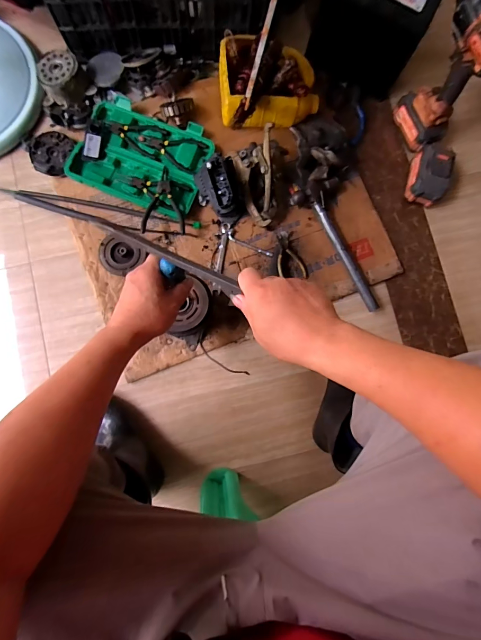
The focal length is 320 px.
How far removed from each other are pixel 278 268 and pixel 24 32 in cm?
94.1

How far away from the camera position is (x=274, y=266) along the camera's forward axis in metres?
0.749

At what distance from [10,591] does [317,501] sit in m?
0.294

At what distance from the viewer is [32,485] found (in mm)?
247

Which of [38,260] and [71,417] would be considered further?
[38,260]

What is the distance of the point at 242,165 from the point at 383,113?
1.366ft

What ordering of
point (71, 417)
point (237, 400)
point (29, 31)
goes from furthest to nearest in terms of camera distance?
point (29, 31)
point (237, 400)
point (71, 417)

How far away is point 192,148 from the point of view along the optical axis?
76.7cm

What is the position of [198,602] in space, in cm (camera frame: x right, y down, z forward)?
(-4.1, 28.1, 32.3)

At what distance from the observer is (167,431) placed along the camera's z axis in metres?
0.716

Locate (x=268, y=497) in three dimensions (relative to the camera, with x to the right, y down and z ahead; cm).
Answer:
(6.3, 39.5, 71.9)

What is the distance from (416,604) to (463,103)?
1.141 metres

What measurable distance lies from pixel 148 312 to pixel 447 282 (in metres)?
0.767

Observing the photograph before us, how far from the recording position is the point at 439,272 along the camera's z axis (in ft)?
2.662

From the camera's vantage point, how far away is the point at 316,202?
29.86 inches

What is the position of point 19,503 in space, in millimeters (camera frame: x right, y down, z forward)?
(-160, 133, 236)

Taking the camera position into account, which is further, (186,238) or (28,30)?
(28,30)

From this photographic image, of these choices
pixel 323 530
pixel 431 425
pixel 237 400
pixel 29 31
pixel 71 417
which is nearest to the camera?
pixel 431 425

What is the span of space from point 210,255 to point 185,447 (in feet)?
1.440

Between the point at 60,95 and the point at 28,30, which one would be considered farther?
the point at 28,30

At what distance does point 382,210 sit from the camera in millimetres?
821

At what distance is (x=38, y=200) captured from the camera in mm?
773

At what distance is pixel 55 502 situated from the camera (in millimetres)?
263
